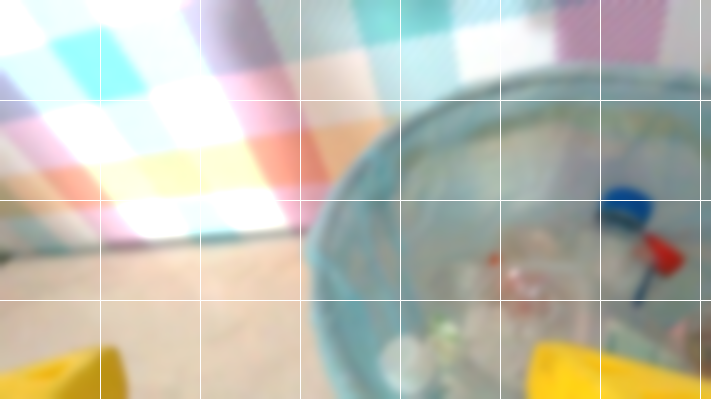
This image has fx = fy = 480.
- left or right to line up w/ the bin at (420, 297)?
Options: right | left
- right
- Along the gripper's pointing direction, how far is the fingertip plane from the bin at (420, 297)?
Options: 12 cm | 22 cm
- 22 cm
